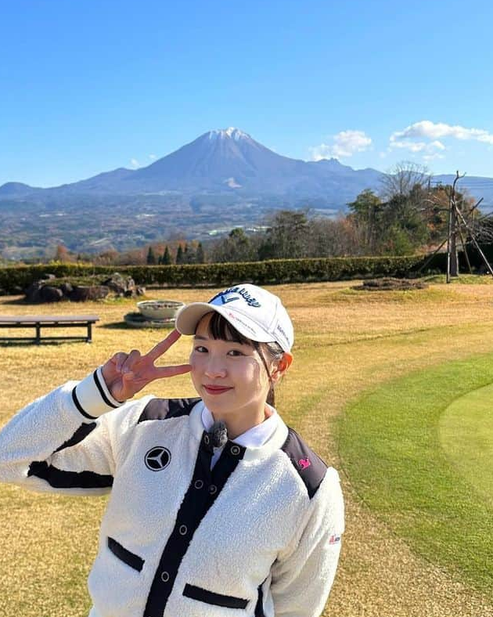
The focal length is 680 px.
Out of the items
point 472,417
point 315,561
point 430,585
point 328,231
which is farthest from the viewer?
point 328,231

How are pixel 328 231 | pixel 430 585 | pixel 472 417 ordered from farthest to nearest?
pixel 328 231
pixel 472 417
pixel 430 585

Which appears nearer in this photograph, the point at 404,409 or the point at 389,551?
the point at 389,551

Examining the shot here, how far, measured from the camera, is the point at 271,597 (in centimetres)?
181

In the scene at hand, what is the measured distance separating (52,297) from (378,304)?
10673 millimetres

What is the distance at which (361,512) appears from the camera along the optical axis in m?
5.52

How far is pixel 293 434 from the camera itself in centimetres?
187

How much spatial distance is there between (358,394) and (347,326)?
8006 mm

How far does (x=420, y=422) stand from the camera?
800 cm

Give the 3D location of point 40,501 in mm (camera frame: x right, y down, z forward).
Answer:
(-1798, 1680, 5689)

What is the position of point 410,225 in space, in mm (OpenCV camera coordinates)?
(12208, -6140, 52241)

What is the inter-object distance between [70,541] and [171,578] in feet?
12.0

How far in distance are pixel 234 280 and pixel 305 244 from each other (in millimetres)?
20597

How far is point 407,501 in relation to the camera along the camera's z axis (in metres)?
5.69

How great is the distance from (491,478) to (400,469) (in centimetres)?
81

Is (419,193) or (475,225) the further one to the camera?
(419,193)

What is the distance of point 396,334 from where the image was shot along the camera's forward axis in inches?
630

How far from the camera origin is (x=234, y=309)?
1715 millimetres

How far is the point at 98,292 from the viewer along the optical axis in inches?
882

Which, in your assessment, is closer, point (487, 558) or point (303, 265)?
point (487, 558)

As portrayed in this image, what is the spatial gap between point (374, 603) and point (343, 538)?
0.99 m

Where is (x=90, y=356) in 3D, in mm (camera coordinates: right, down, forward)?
(-3025, 933, 12916)

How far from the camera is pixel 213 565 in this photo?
5.31 feet
